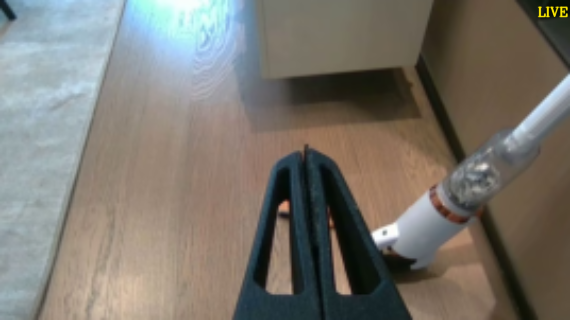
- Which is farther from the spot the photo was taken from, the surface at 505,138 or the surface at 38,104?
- Probably the surface at 38,104.
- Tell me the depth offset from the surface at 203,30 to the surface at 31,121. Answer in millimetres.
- Approximately -252 mm.
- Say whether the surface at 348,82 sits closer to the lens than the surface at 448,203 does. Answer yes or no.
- No.
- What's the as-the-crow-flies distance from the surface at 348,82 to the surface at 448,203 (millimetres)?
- 613 mm
